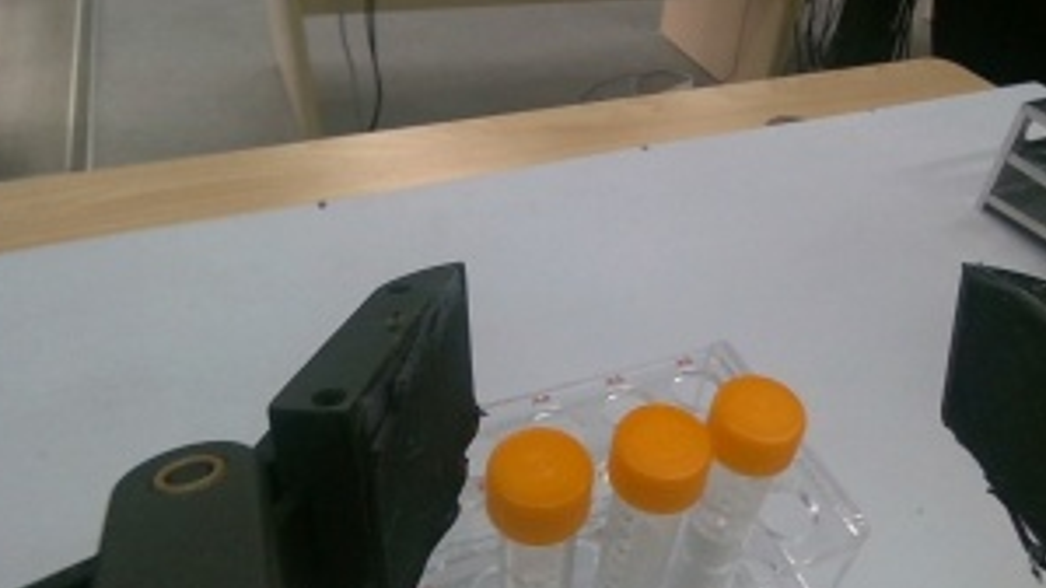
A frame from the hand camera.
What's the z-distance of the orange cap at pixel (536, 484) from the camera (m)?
0.143 meters

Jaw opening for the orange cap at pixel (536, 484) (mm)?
19 millimeters

